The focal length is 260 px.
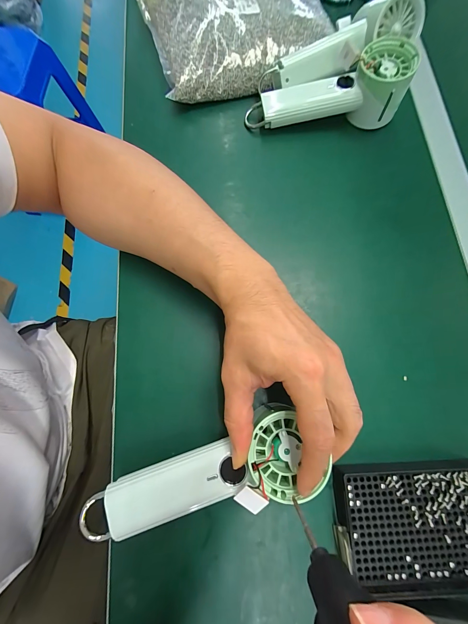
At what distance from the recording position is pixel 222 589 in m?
0.219

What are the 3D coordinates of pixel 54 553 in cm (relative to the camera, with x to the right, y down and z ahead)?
(-23.4, 31.6, 33.6)

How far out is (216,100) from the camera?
13.46 inches

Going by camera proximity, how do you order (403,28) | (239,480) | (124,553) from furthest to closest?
(403,28) > (124,553) > (239,480)

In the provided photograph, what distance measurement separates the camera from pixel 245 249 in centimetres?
22.2

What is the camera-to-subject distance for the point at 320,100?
1.018 feet

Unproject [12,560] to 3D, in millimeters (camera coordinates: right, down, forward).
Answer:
(-224, 251, 260)

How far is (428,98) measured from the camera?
1.023 feet

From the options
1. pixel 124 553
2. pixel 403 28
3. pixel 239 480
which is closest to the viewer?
pixel 239 480

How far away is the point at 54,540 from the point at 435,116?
735 mm

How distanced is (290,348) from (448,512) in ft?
0.710

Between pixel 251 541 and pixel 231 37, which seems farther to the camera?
pixel 231 37

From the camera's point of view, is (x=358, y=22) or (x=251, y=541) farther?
(x=358, y=22)

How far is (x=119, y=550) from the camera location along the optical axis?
22.1 cm

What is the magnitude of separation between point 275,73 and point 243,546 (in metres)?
0.516

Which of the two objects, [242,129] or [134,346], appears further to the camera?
[242,129]

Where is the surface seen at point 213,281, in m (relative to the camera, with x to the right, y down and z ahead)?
(-0.016, -0.024, 0.206)

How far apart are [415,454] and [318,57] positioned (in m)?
0.449

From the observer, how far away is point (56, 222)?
1.110m

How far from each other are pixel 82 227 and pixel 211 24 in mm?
299

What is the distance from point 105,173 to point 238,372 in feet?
0.679

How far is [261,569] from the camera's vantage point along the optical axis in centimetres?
22.1

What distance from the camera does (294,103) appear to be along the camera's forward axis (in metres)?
0.312
